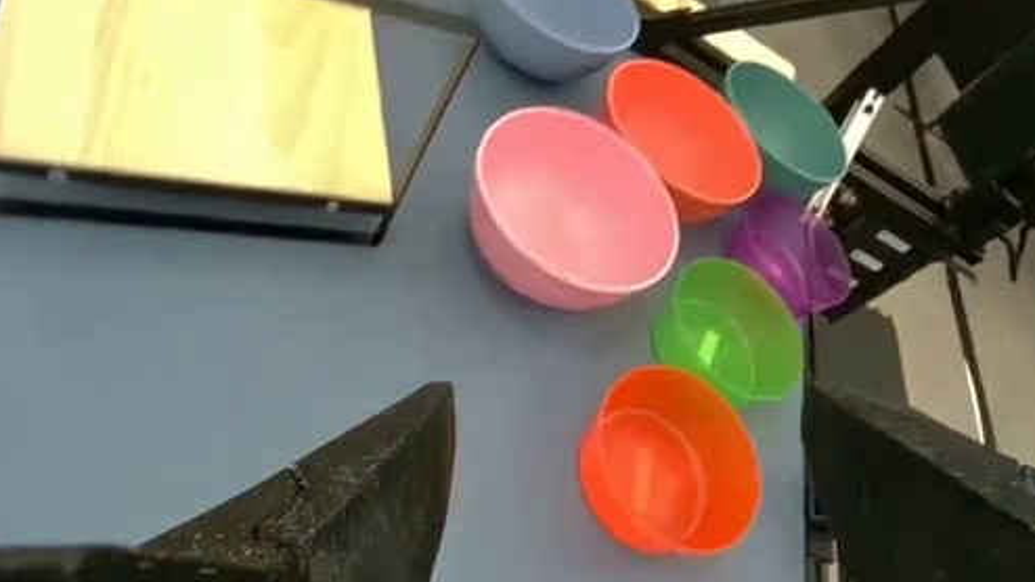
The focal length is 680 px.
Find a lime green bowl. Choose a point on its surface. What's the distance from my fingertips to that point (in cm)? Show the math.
Where the fingertips would meet: pixel (632, 414), depth ≈ 11.0 cm
Lime green bowl: pixel (723, 331), depth ≈ 55.1 cm
Forward = object depth - fingertip depth = 55.1 - 11.0 = 44.1 cm
Right of the fingertips ≈ 11.5 cm
Down from the fingertips ≈ 1.0 cm
Total distance = √(forward² + right² + down²) = √(44.1² + 11.5² + 1.0²) = 45.6 cm
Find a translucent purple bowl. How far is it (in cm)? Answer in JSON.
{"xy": [788, 248], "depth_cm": 65.0}
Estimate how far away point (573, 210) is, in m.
0.505
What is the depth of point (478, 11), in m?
0.562
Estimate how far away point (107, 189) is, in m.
0.344
